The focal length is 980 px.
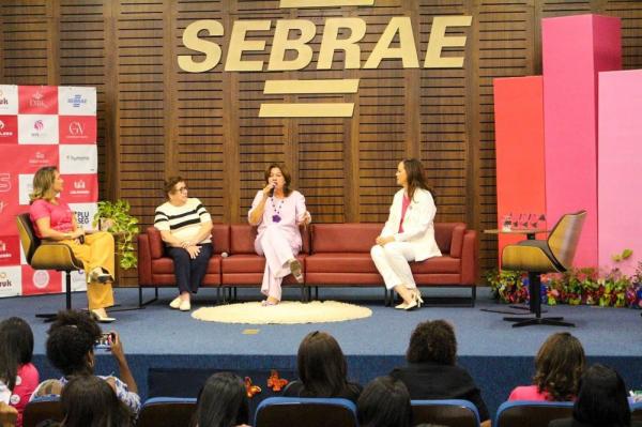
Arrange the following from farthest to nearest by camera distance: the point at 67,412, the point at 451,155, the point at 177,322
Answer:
the point at 451,155, the point at 177,322, the point at 67,412

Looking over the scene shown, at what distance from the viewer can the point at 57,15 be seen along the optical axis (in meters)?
9.74

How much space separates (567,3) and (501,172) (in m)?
1.81

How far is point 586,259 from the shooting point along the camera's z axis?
8.34m

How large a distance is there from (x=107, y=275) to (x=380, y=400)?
486cm

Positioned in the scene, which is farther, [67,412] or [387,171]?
[387,171]

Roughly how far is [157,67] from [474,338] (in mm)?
4722

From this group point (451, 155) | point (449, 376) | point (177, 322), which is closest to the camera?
point (449, 376)

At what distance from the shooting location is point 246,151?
965cm

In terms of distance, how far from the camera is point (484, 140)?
9.40 metres

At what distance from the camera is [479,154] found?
9414mm

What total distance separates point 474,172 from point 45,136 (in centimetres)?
407

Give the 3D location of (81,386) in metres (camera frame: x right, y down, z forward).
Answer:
(-0.69, 0.50, 2.80)

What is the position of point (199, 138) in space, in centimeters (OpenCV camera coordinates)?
(-120, -74, 966)

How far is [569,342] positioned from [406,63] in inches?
244

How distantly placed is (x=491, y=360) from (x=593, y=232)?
2985 millimetres

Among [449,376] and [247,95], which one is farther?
[247,95]

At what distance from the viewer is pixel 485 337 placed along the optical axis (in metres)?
6.50

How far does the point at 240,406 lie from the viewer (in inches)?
118

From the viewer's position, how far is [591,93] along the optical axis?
27.1 ft

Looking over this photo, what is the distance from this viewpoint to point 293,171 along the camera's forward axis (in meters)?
9.62

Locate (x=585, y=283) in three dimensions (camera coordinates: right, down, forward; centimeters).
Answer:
(221, 58, 817)

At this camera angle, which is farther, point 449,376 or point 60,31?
point 60,31
